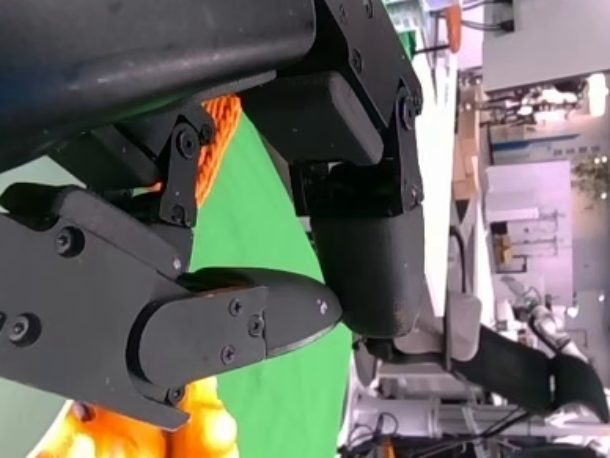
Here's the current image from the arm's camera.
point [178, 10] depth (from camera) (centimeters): 8
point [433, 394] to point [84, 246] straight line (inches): 125
